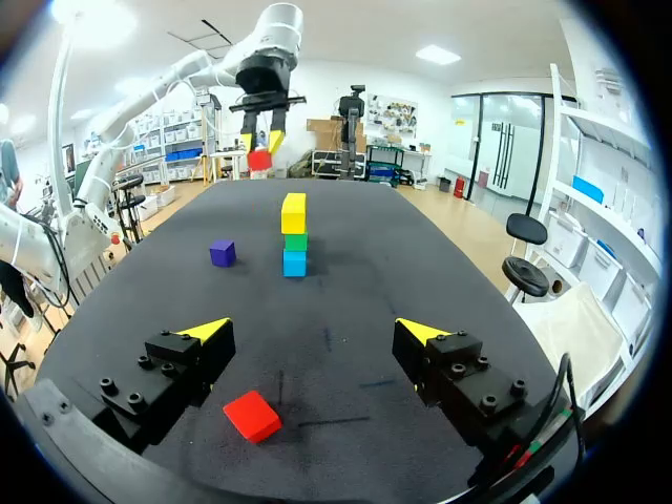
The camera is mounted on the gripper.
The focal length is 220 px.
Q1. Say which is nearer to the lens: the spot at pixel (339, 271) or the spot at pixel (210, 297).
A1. the spot at pixel (210, 297)

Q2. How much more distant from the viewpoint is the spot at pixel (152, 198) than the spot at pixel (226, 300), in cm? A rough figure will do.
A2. about 217 centimetres

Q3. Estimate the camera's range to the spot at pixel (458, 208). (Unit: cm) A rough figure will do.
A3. about 335 centimetres

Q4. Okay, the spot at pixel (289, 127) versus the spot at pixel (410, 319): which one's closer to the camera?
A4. the spot at pixel (410, 319)

